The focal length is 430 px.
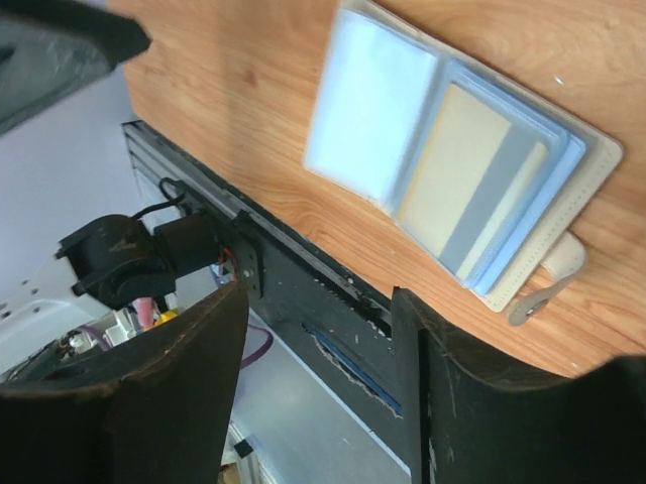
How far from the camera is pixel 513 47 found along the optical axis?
170 millimetres

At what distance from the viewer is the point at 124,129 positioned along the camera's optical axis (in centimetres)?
69.1

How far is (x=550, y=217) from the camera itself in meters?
0.179

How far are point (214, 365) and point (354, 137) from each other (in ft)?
0.552

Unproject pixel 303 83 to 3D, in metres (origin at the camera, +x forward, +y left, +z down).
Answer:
(0.289, 0.013, -0.106)

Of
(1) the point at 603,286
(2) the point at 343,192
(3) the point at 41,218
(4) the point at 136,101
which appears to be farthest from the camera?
(3) the point at 41,218

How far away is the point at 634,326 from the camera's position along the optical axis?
171mm

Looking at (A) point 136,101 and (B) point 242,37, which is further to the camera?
(A) point 136,101

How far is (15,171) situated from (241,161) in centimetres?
42.6

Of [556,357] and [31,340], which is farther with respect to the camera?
[31,340]

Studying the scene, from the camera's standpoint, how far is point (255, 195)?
16.01 inches

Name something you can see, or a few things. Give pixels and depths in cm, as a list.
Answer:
- yellow-gold credit card (469, 187): 20.1 cm

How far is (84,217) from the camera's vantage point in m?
0.713

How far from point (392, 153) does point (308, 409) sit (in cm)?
35.2

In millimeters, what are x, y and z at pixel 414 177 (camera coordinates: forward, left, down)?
(227, -48, -34)

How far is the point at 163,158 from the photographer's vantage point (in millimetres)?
591

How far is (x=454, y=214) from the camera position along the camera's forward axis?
0.698ft

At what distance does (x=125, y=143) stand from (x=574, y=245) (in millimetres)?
697
